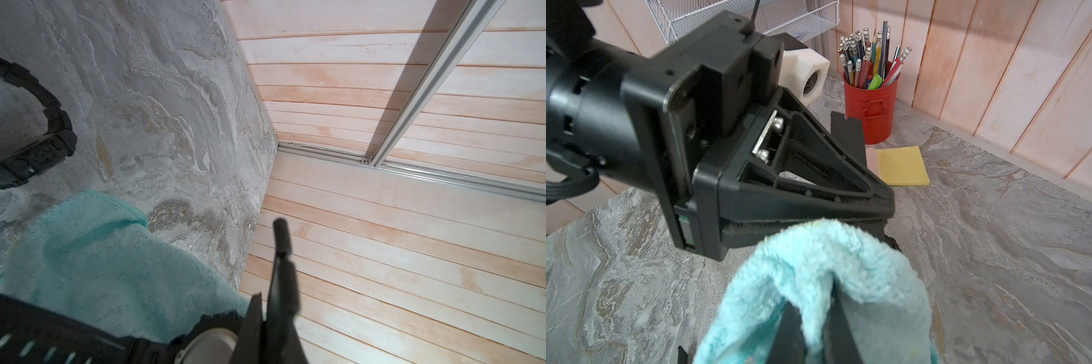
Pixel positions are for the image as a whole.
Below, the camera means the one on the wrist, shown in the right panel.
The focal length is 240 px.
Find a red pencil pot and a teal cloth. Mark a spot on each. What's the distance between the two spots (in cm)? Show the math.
Red pencil pot: at (871, 111), depth ~ 41.8 cm
Teal cloth: at (818, 263), depth ~ 7.6 cm
Offset in the image plane ~ 14.7 cm
Depth offset = 41.8 - 7.6 = 34.2 cm
Distance = sqrt(offset in the image plane**2 + depth offset**2) = sqrt(14.7**2 + 34.2**2) = 37.2 cm
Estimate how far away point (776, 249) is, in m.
0.081
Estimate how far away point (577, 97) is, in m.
0.092
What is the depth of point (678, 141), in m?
0.081
